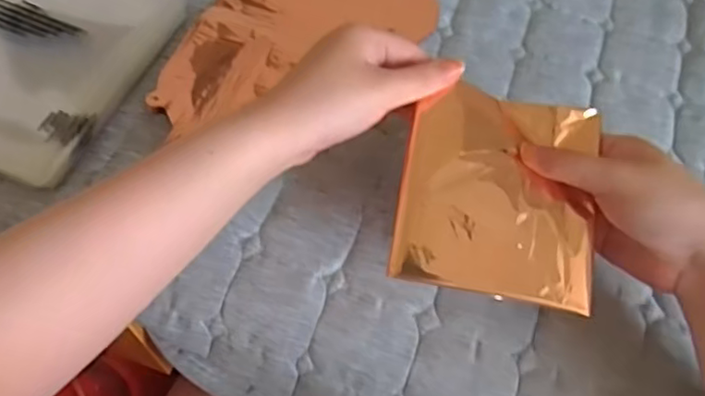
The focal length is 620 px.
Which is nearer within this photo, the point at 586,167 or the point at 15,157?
the point at 586,167

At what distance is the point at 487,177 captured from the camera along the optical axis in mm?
388

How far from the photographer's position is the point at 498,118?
40.7 cm

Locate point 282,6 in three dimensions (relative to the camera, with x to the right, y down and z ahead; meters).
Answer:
(-0.065, -0.176, 0.560)

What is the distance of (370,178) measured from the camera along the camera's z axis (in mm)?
472

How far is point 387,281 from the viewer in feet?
1.379

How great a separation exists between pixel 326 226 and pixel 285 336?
0.082m

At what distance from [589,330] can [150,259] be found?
0.279 m

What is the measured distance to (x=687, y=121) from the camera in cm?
50.2

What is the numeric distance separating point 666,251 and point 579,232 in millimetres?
47

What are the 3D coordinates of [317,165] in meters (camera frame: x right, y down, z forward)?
(-0.027, -0.025, 0.474)

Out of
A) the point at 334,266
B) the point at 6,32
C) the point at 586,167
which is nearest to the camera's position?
the point at 586,167

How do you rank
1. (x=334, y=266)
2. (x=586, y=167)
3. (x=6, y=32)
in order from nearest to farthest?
1. (x=586, y=167)
2. (x=334, y=266)
3. (x=6, y=32)

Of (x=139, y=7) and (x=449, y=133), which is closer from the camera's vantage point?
(x=449, y=133)

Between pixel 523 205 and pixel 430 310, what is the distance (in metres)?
0.094

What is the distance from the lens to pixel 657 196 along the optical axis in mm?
353

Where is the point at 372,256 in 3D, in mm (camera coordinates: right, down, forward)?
(14, 40, 433)

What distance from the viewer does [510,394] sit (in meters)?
0.396

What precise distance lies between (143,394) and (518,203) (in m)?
0.435

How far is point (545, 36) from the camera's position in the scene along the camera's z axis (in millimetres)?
547

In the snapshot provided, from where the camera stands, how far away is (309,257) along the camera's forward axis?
1.421 feet

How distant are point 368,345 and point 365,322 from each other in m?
0.015

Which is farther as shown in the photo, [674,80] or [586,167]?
[674,80]
